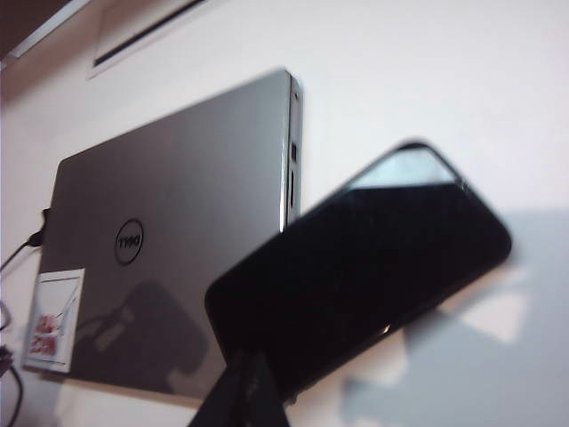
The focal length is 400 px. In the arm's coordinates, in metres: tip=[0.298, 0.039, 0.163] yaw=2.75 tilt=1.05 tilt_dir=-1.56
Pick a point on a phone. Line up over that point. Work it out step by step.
Phone: at (404, 236)
Spot straight below the gripper: (429, 375)
Error right in the picture ~ 0.002 m
Error up in the picture ~ 0.064 m
Picture right, in the arm's axes = (cos(yaw), sin(yaw)) = (cos(2.75), sin(2.75)) = (-0.924, 0.382)
Picture up, in the arm's axes = (-sin(yaw), cos(yaw)) = (-0.382, -0.924)
Move = error right * picture right + error up * picture up = 0.002 * (-0.924, 0.382) + 0.064 * (-0.382, -0.924) = (-0.026, -0.058) m
Target = tip + move = (0.298, 0.039) + (-0.026, -0.058) = (0.272, -0.019) m
Distance to move = sqrt((-0.026)**2 + (-0.058)**2) = 0.064 m
Lined up already (within 0.02 m)? 0.064 >= 0.02, so no
